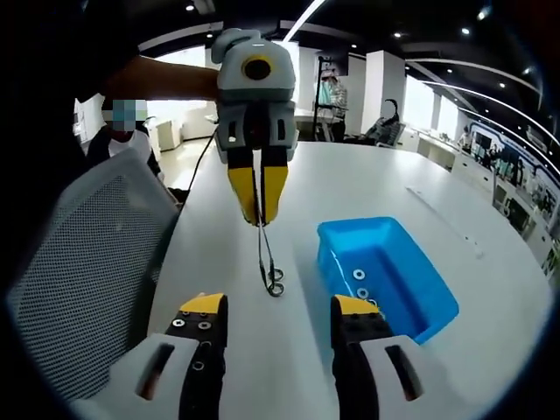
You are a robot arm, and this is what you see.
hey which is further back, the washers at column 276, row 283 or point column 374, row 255 I'd go with point column 374, row 255.
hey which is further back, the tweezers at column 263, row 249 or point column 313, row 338 I'd go with the tweezers at column 263, row 249.
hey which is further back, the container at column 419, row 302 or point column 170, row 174 I'd go with point column 170, row 174.
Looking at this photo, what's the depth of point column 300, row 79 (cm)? Somewhere near 326.5 cm.
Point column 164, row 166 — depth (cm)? It's 257.6 cm away.
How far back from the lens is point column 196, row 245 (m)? The depth is 0.249 m.
